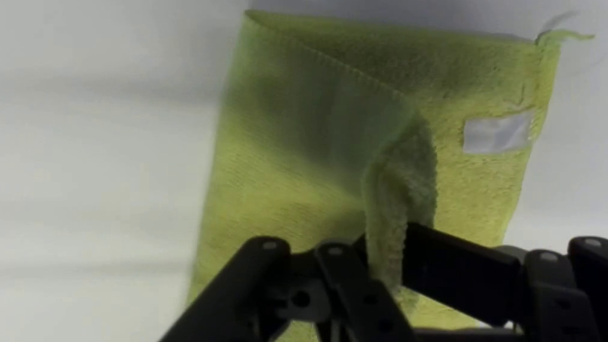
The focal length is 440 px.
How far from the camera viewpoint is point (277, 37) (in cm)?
18.3

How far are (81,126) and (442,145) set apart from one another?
0.534ft

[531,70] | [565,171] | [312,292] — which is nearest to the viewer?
[312,292]

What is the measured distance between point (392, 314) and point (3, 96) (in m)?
0.176

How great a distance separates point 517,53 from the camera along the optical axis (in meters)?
0.200

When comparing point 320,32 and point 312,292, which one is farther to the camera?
point 320,32

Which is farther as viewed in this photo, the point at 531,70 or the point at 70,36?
the point at 531,70

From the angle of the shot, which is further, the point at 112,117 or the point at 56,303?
the point at 56,303

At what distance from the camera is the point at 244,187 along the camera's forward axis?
0.672 ft

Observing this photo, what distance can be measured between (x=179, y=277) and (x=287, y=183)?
0.076 m

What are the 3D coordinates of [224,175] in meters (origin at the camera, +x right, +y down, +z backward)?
(-0.036, 0.002, -0.203)

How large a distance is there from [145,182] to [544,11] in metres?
0.198

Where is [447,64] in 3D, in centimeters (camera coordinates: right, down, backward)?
(6.5, -4.8, -19.7)

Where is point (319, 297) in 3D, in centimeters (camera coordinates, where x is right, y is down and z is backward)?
(0.4, 3.4, -11.7)

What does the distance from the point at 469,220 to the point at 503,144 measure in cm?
4.4

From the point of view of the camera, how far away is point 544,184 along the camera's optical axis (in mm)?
236

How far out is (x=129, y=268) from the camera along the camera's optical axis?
21.7 cm

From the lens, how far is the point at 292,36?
0.184 m

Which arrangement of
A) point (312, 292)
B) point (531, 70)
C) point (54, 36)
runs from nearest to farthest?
point (312, 292) → point (54, 36) → point (531, 70)

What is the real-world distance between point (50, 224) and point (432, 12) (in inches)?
7.72

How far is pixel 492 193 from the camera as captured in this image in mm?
225

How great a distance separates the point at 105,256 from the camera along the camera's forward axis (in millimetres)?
213

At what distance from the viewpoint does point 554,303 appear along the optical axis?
9.2 centimetres
